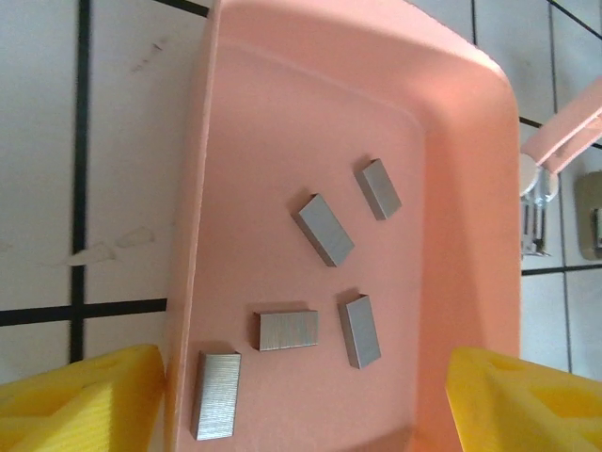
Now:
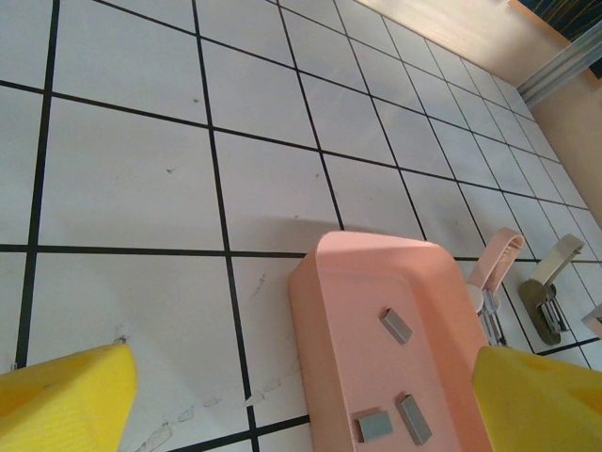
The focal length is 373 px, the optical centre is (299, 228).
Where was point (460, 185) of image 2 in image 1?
[552, 10]
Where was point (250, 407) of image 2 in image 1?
[79, 268]
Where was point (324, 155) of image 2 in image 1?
out of view
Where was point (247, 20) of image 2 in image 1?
out of view
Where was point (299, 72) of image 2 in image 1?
out of view
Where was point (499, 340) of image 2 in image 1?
[534, 241]
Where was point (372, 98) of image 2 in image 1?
out of view
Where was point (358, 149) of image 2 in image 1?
out of view
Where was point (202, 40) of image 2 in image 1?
out of view
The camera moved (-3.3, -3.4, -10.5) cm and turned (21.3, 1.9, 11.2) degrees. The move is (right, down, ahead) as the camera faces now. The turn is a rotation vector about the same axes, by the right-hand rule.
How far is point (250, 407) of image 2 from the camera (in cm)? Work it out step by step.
Match in image 1: (79, 268)
Lens distortion: small
Without the rotation = (79, 268) rotated by (-21.3, -1.9, -11.2) degrees = (57, 477)
Shift in x = 57 − 250 = -193 px
Pixels from centre = 57 − 299 = -242 px
Depth = (focal length × move right − pixels from centre × move ahead) ÷ shift = (373 × (-3.3) − (-242) × (-10.5)) ÷ (-193) = (-1230.9 − 2541) ÷ (-193) = -3771.9 ÷ (-193) = 19.5 cm
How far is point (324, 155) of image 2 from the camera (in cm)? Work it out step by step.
Match in image 1: out of view, so can't triangulate
Depth ≈ 32.7 cm
